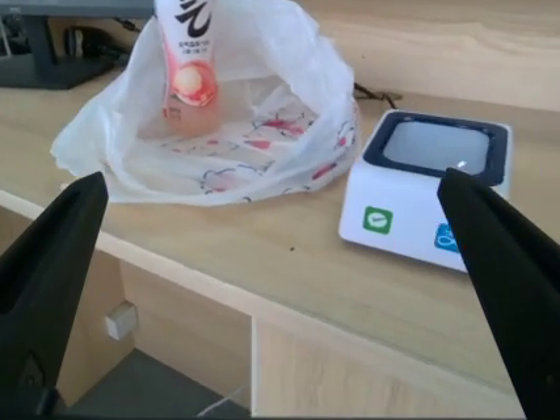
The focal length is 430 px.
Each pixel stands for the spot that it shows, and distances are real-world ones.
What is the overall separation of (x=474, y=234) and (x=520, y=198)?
0.323 meters

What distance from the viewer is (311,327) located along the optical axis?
265mm

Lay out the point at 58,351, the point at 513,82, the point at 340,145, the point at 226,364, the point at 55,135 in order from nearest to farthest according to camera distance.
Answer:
1. the point at 58,351
2. the point at 340,145
3. the point at 55,135
4. the point at 513,82
5. the point at 226,364

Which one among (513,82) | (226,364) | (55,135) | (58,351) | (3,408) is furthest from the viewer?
(226,364)

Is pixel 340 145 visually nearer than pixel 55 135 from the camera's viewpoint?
Yes

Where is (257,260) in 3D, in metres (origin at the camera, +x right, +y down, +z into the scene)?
(-0.016, 0.036, 0.303)

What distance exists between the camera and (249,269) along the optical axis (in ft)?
0.970

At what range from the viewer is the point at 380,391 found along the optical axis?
262 mm

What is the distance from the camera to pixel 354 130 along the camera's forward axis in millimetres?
431

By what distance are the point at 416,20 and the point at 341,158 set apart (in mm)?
328

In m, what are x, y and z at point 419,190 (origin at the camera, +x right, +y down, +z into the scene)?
(0.088, -0.012, 0.283)

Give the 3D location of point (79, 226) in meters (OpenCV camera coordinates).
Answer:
(-0.045, 0.004, 0.092)

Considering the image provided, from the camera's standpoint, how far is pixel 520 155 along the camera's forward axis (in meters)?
0.469

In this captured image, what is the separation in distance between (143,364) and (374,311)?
122.1cm

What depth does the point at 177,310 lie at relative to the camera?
1.189 meters

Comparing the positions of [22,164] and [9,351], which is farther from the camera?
[22,164]

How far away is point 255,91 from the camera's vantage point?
1.893 ft

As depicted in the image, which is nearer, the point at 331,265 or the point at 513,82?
the point at 331,265

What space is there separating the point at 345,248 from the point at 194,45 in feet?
0.903

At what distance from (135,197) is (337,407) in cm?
20.8

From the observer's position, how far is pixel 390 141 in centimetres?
32.4

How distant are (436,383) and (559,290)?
0.174 m

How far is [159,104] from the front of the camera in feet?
1.638
